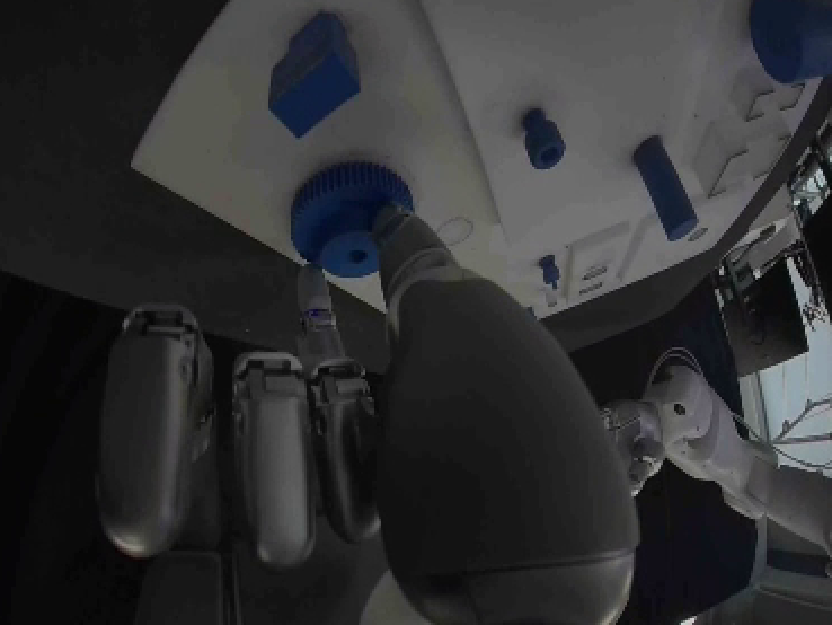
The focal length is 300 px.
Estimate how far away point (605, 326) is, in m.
0.497
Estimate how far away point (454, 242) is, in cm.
18.3
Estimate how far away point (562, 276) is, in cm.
25.3
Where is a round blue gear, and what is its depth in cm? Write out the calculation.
Position in the image: (332, 215)
Edges: (318, 263), (374, 166)
Size in the image = sqrt((374 - 318)**2 + (263 - 166)**2) = 112 px
Actual size ~ 4.7 cm
Depth = focal length * actual size / size in the image = 300 * 4.7 / 112 = 12.6 cm
